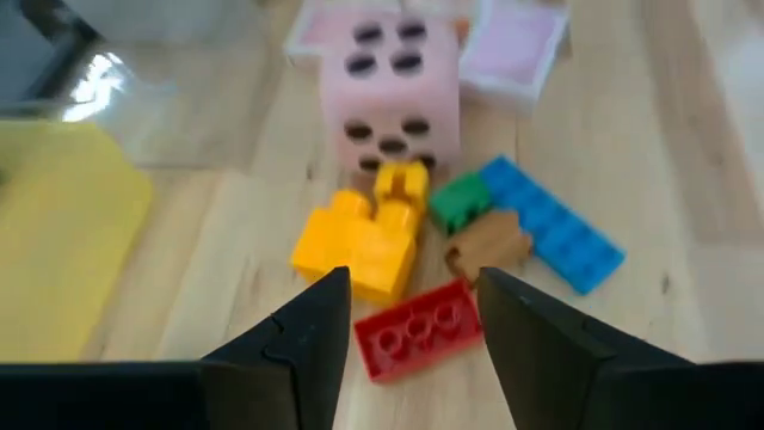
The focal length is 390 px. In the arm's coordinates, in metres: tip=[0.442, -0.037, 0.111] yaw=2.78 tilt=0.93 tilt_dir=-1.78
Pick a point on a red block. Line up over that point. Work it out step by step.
Red block: at (417, 335)
Where the gripper would land: (444, 361)
Error right in the picture ≈ -0.014 m
Error up in the picture ≈ 0.014 m
Picture right, in the arm's axes = (cos(yaw), sin(yaw)) = (cos(2.78), sin(2.78)) = (-0.935, 0.354)
Picture up, in the arm's axes = (-sin(yaw), cos(yaw)) = (-0.354, -0.935)
Move = error right × picture right + error up × picture up = -0.014 × (-0.935, 0.354) + 0.014 × (-0.354, -0.935) = (0.008, -0.018) m
Goal = tip + move = (0.442, -0.037) + (0.008, -0.018) = (0.450, -0.055) m
Length of the move = √(0.008² + (-0.018)²) = 0.01970 m
Already lined up (within 0.02 m)? 0.01970 < 0.02, so yes
